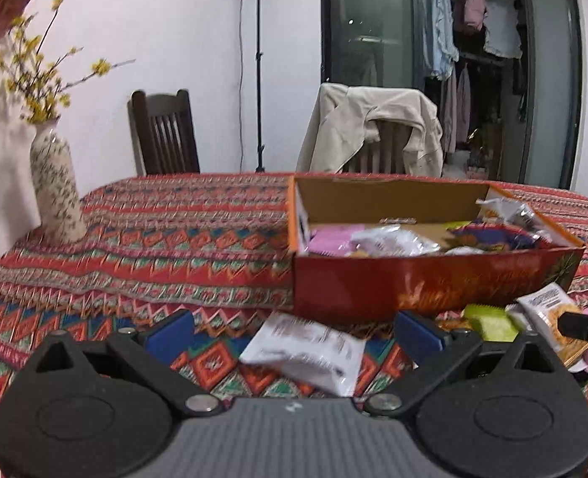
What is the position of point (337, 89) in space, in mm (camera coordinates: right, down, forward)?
(174, -589, 1137)

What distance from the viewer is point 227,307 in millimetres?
284

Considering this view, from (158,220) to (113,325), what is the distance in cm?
26.6

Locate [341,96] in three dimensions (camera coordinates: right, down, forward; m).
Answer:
(0.188, -0.560, 1.140)

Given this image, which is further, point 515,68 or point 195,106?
point 515,68

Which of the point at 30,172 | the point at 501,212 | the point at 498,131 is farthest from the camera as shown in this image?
the point at 498,131

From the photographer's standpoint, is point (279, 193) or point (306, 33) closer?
point (279, 193)

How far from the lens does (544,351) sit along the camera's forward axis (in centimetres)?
6.9

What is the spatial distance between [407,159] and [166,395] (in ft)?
4.252

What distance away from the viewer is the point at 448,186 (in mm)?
438

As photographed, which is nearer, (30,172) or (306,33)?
(30,172)

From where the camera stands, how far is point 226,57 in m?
1.487

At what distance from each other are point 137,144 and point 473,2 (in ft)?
9.343

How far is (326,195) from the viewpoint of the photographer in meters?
0.446

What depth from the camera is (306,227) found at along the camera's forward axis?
0.405 m

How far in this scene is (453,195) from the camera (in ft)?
1.458

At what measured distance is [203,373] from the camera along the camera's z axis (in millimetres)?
212

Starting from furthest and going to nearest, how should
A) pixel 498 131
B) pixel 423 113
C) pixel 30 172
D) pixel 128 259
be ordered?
pixel 498 131, pixel 423 113, pixel 30 172, pixel 128 259

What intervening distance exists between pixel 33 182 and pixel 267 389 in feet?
1.429

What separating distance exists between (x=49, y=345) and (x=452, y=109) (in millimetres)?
3469

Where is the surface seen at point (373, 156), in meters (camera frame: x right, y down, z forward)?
(0.331, -0.343, 1.248)

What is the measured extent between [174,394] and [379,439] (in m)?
0.045

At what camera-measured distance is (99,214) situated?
1.622 ft
